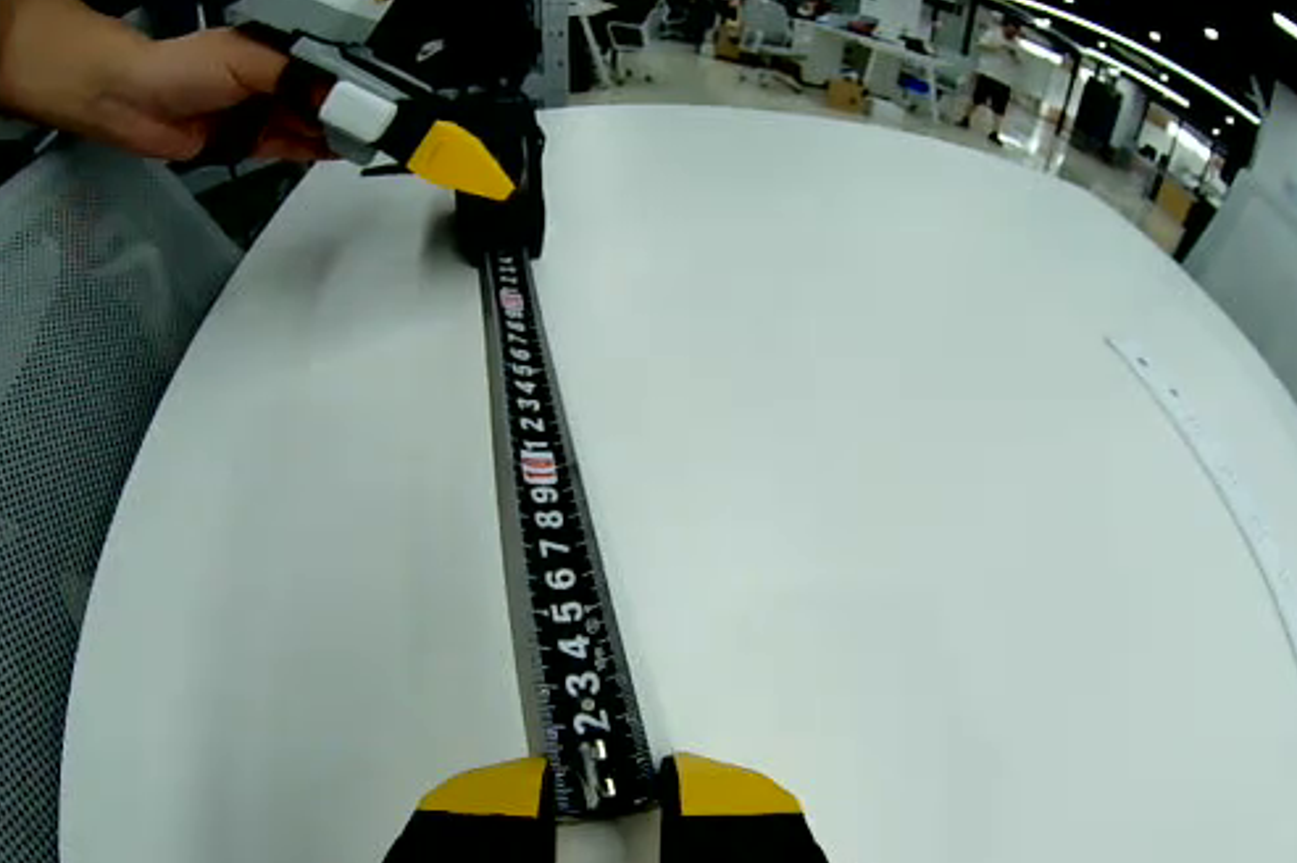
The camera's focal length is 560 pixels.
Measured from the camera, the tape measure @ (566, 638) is 14 centimeters away.
